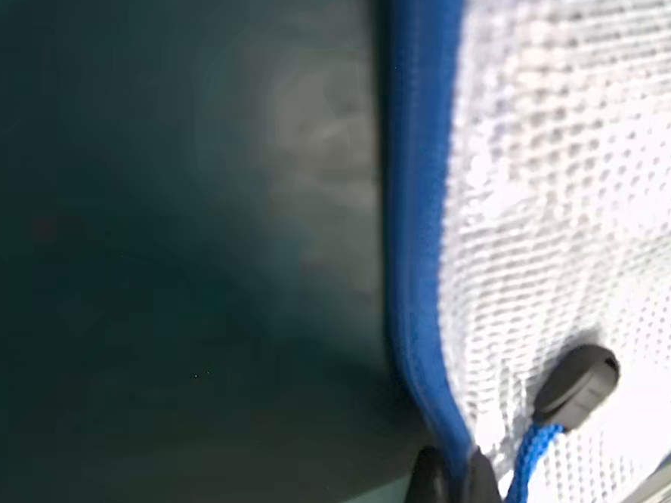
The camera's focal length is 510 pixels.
Q: Which is the closer of the two, the surface at (641,445) or the surface at (528,393)?
A: surface at (528,393)
Q: Tell me the distance from the camera to the surface at (465,347). [cm] Digits only.
A: 8.2
Q: which is nearer, the surface at (585,430) or the surface at (573,219)
A: surface at (573,219)
Q: Camera-to-surface at (560,52) range? [cm] Digits only.
A: 5.2
